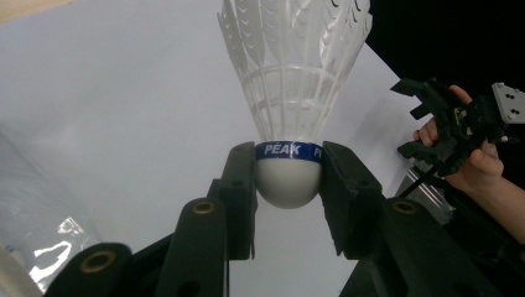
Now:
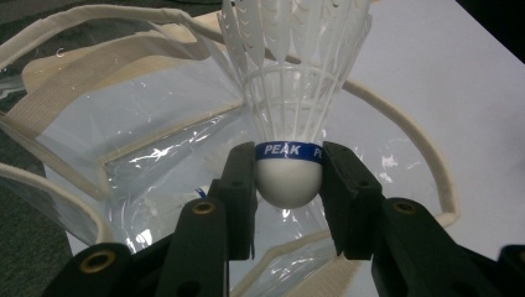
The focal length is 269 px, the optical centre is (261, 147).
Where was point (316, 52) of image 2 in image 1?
moved
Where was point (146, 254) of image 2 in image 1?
on the gripper
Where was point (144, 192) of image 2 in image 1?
out of view
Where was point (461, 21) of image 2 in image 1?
out of view
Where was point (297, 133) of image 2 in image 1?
moved
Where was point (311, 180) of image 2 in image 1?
moved
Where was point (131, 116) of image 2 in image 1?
out of view
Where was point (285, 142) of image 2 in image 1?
moved
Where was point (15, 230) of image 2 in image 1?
out of view
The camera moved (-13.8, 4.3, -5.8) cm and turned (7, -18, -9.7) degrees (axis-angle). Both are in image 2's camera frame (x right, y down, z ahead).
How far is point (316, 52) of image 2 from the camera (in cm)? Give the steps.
Same point in image 1: it moved, so can't triangulate
Depth ≈ 8.9 cm
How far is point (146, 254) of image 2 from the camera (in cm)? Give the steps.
Same point in image 1: it moves with the camera, so can't triangulate
Depth ≈ 6.5 cm
